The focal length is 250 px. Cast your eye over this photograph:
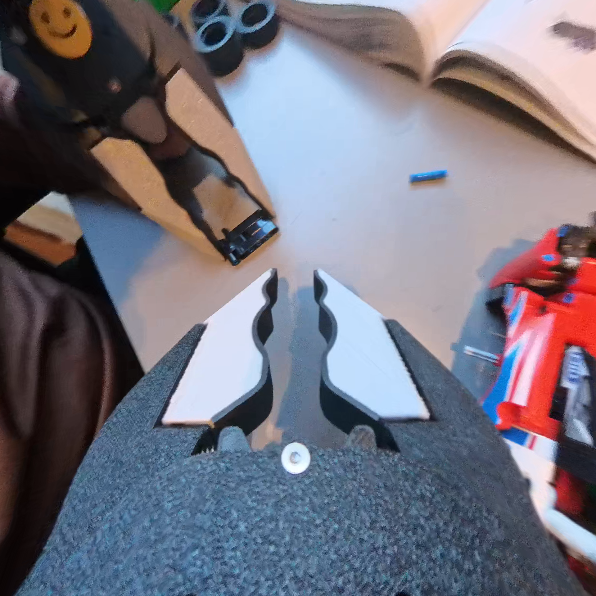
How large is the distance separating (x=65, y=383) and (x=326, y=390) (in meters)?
0.273

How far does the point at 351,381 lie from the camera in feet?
0.239

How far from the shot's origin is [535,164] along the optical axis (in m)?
0.167

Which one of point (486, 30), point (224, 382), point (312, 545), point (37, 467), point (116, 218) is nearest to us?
point (312, 545)

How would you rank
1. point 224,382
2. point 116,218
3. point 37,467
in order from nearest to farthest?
point 224,382, point 37,467, point 116,218

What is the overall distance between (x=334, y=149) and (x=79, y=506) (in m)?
0.238

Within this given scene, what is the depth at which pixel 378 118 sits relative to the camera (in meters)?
0.203

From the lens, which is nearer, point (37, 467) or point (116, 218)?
point (37, 467)

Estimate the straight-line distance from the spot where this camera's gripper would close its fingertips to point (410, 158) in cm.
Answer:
13.0

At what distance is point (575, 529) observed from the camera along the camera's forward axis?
0.277 ft

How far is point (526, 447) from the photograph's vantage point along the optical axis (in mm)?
102

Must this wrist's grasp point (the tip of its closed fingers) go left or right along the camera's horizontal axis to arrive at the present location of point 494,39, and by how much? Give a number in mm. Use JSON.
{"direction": "right", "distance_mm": 123}

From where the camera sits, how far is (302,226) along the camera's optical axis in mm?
198

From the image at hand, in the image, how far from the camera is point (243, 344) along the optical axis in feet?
0.279

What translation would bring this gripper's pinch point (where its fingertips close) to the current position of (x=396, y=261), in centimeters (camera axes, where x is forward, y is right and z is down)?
(2.2, 7.0, -1.2)

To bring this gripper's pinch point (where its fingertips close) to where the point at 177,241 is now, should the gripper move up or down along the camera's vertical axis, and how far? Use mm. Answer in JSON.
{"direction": "up", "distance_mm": 36}

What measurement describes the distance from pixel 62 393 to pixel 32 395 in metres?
0.019

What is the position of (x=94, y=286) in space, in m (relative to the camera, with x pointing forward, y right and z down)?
(0.346, -0.282, -0.016)

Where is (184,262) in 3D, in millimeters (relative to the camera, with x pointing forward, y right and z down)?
(216, -98, -31)

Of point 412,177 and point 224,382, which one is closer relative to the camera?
point 224,382

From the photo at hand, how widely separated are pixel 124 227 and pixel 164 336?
12.2cm

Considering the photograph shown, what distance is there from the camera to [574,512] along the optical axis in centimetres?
9.2

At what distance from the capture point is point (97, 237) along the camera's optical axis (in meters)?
0.246

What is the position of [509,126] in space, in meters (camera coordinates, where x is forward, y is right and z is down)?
(0.176, 0.149, -0.121)

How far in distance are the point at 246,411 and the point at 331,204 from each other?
0.171 metres

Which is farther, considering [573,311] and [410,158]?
[410,158]

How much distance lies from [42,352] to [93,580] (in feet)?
0.903
